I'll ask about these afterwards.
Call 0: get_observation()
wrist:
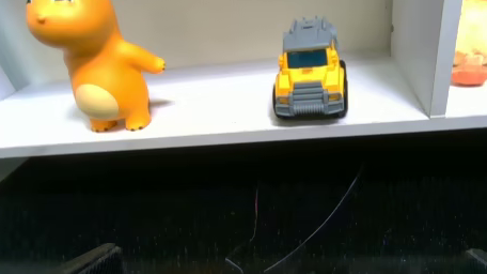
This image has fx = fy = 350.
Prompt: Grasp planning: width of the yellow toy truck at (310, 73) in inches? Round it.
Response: About 2 inches.

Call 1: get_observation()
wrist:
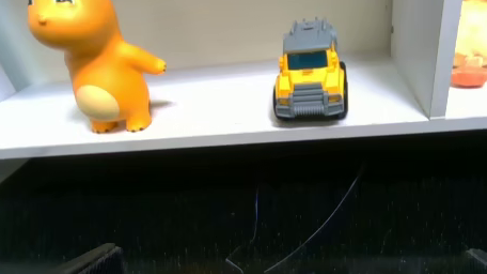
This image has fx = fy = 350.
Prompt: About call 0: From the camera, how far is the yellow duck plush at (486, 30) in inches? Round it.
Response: About 13 inches.

